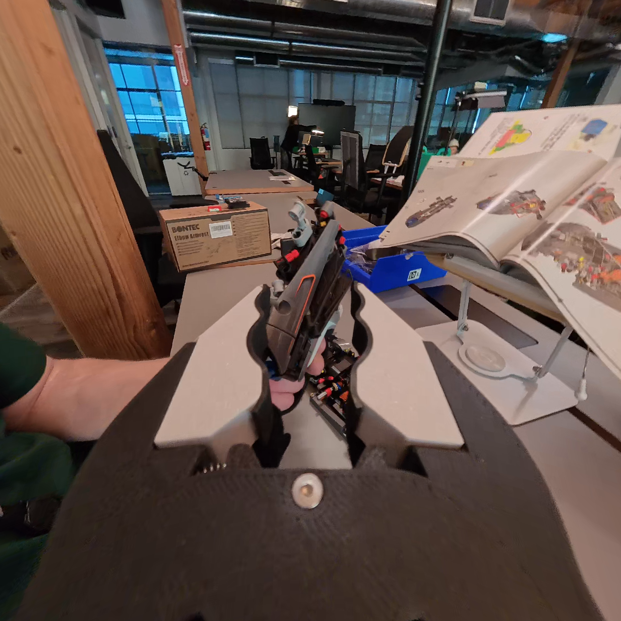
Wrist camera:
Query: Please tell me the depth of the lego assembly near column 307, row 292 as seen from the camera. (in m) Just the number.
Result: 0.153
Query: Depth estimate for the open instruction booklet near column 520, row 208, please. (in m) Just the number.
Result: 0.344
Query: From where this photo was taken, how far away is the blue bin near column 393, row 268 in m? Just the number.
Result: 0.636
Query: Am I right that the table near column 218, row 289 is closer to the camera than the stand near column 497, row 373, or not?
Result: No
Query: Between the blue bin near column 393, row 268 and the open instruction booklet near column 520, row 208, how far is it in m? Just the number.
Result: 0.303
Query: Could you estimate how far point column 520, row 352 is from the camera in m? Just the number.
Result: 0.489
